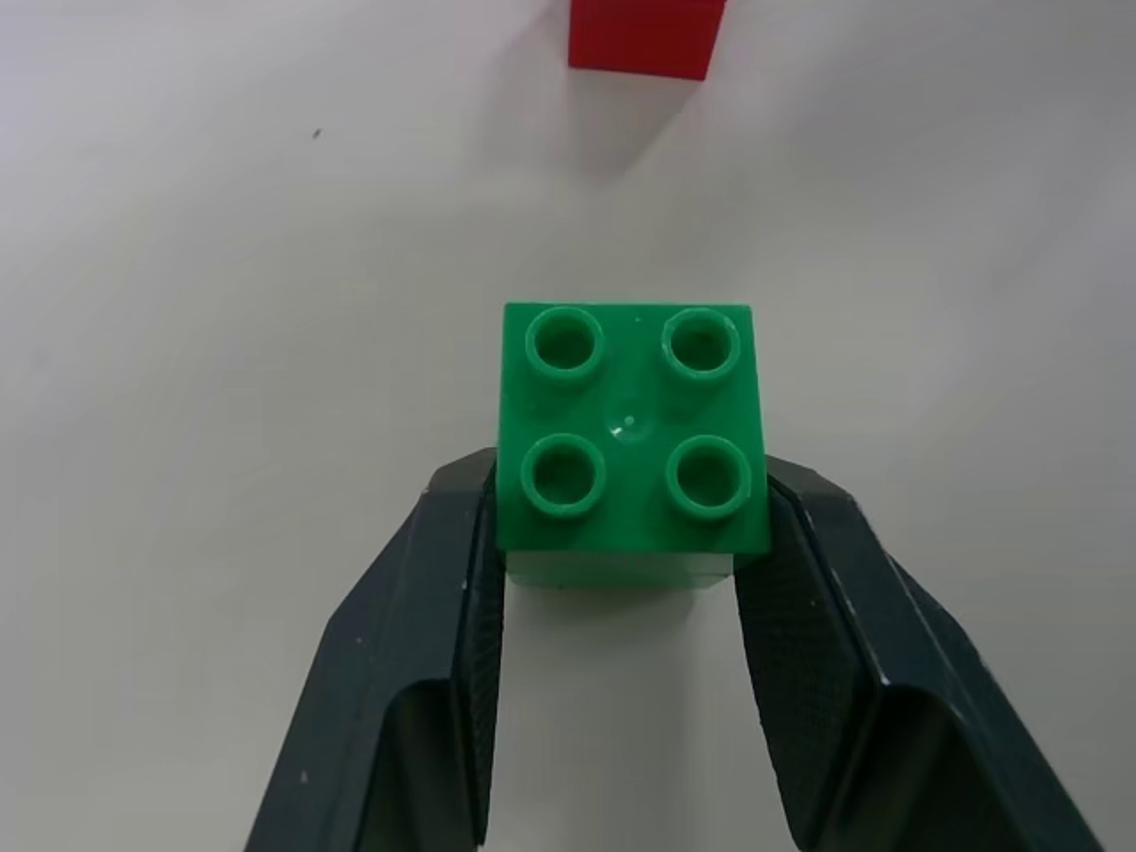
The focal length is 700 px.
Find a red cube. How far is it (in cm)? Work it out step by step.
Position in the image: (641, 36)
Edge pixels: (570, 39), (714, 39)
Span in pixels = 714 - 570 = 144 px
Real span ≈ 3.3 cm
Distance = focal length · real span / span in pixels = 700 · 3.3 / 144 = 16.0 cm
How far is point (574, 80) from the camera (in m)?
0.163
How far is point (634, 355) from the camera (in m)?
0.086
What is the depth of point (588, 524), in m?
0.081
